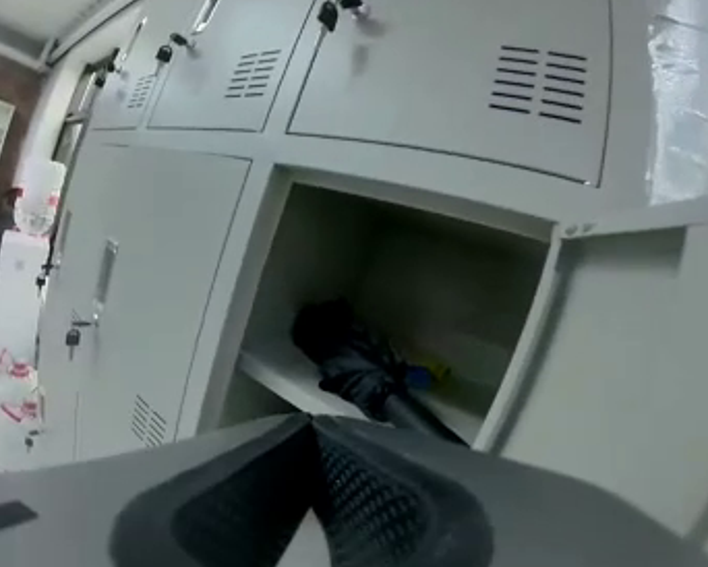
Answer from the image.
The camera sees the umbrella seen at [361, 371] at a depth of 0.313 metres.
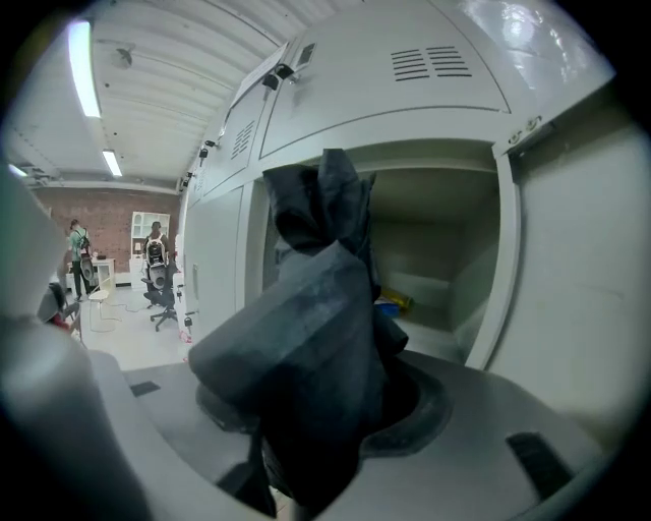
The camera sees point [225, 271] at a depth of 0.223 metres.
